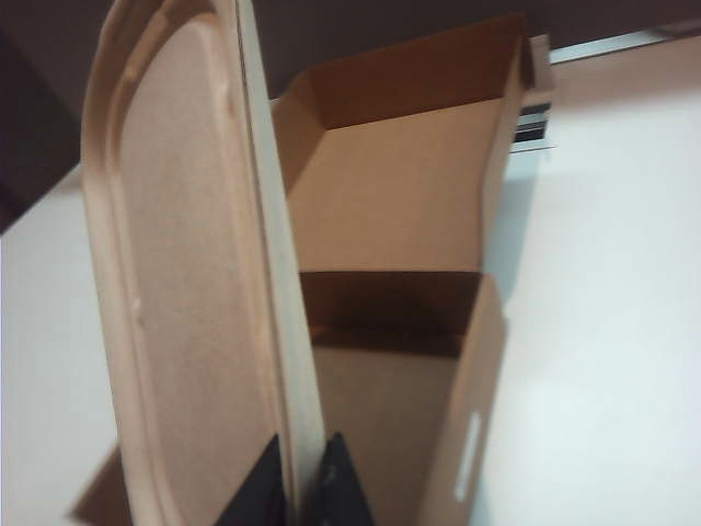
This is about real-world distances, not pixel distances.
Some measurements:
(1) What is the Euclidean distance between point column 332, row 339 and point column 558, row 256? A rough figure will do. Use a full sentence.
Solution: The direct distance between point column 332, row 339 and point column 558, row 256 works out to 18 cm.
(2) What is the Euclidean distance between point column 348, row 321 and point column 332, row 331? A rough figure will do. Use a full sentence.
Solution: The direct distance between point column 348, row 321 and point column 332, row 331 works out to 2 cm.
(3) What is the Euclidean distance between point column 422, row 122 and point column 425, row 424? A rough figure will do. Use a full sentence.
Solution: The direct distance between point column 422, row 122 and point column 425, row 424 works out to 25 cm.
